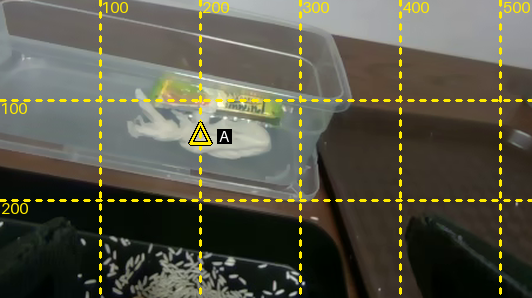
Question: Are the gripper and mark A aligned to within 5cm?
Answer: Nope.

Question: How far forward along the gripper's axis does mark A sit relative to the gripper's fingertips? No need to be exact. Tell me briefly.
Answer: 18cm along the approach axis.

